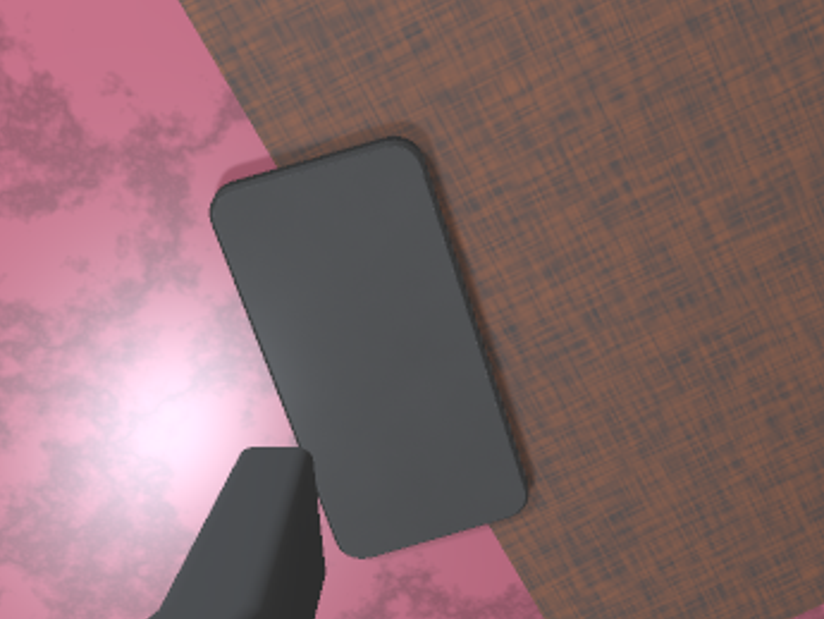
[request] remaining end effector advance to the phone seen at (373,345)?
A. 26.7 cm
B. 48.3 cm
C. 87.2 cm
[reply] A
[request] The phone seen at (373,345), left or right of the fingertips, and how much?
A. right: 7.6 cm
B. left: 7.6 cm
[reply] B
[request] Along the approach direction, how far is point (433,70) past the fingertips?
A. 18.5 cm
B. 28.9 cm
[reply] B
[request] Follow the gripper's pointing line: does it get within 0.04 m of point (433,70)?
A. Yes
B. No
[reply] B
